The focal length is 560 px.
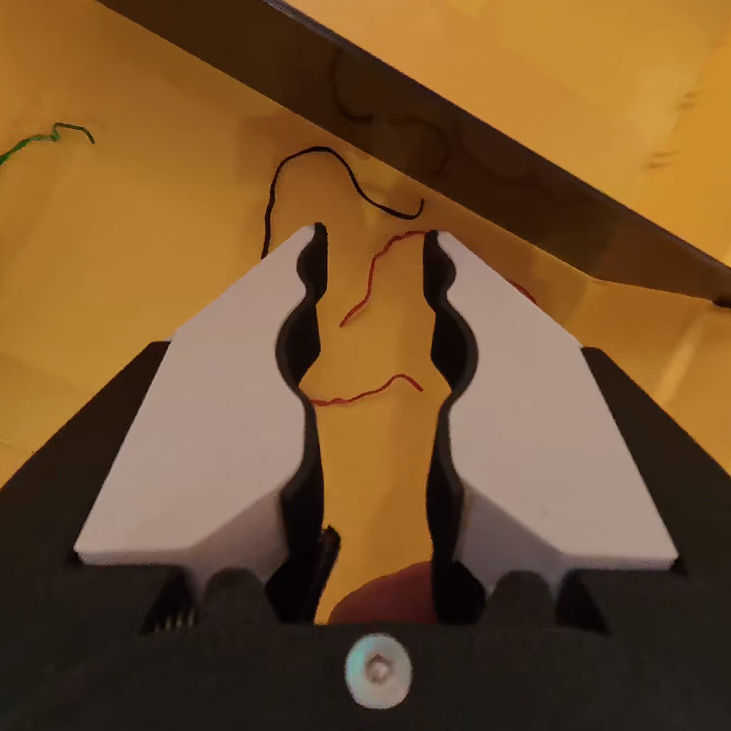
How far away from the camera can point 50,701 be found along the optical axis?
0.174 feet

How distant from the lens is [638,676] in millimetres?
54

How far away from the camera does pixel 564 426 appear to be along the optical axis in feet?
0.26

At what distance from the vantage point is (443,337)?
0.11 m

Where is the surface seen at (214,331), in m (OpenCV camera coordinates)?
(-0.026, -0.007, 0.097)

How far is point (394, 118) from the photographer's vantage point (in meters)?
0.12

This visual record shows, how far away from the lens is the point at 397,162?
0.16 metres

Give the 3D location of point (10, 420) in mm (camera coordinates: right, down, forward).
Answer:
(-105, 13, 172)

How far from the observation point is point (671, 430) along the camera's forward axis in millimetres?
80

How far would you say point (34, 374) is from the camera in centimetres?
17.0

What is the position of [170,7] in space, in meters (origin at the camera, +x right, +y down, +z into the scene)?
(-0.046, -0.087, 0.122)

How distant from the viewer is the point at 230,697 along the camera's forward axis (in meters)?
0.05
